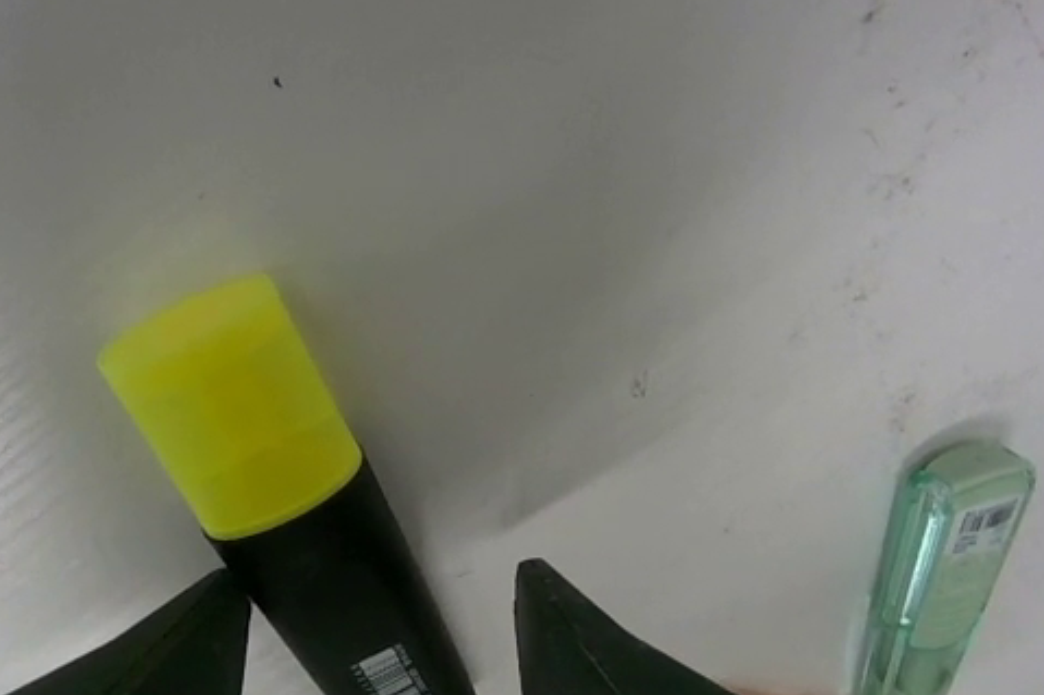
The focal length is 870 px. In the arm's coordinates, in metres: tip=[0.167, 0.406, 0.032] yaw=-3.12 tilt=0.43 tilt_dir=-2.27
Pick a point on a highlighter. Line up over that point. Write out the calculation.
Highlighter: at (219, 384)
Going straight down, the gripper lands at: (379, 583)
Gap right in the picture ≈ -0.023 m
Gap up in the picture ≈ 0.044 m
Picture right, in the arm's axes = (cos(yaw), sin(yaw)) = (cos(-3.12), sin(-3.12)) = (-1.000, -0.022)
Picture up, in the arm's axes = (-sin(yaw), cos(yaw)) = (0.022, -1.000)
Move = gap right × picture right + gap up × picture up = -0.023 × (-1.000, -0.022) + 0.044 × (0.022, -1.000) = (0.024, -0.043) m
Target = tip + move = (0.167, 0.406) + (0.024, -0.043) = (0.191, 0.363) m
Length of the move = √(0.024² + (-0.043)²) = 0.049 m
Already lined up (within 0.02 m)? 0.049 ≥ 0.02, so no
